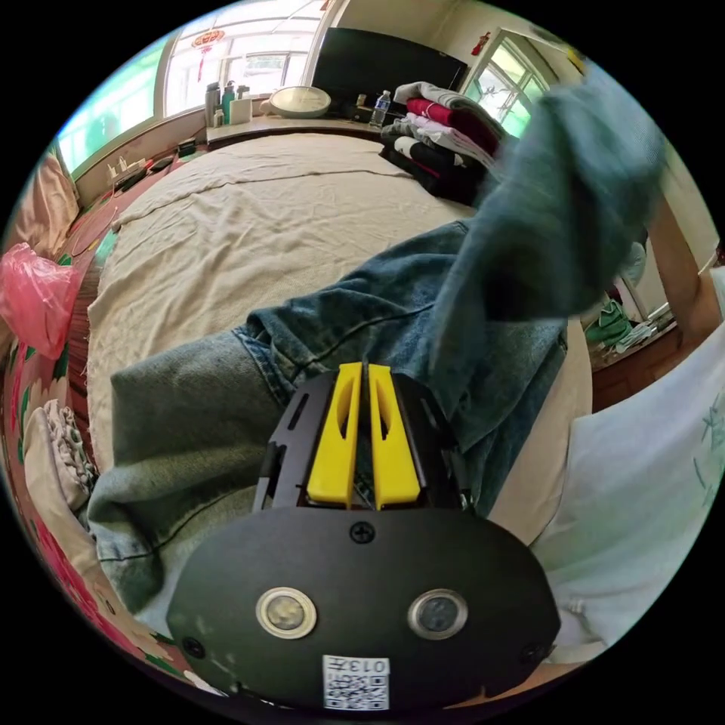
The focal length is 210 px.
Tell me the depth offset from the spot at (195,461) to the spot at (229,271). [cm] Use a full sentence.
The spot at (229,271) is more remote from the camera than the spot at (195,461) by 11.6 centimetres.
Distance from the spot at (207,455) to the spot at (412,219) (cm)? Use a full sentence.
From the spot at (412,219) to the spot at (207,455) it is 54.9 centimetres.
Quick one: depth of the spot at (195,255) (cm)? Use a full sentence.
Measured from the camera, the spot at (195,255) is 23.9 centimetres away.
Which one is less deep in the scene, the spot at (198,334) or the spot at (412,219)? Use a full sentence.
Depth-wise, of the spot at (198,334) and the spot at (412,219), the nearer is the spot at (198,334).
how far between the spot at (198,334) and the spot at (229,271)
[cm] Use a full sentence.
Measured in 3D, the distance from the spot at (198,334) to the spot at (229,271) is 10.3 centimetres.
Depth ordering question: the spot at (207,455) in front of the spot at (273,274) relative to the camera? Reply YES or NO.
YES
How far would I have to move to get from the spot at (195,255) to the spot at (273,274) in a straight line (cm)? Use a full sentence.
The real-world distance between the spot at (195,255) and the spot at (273,274) is approximately 14.6 centimetres.
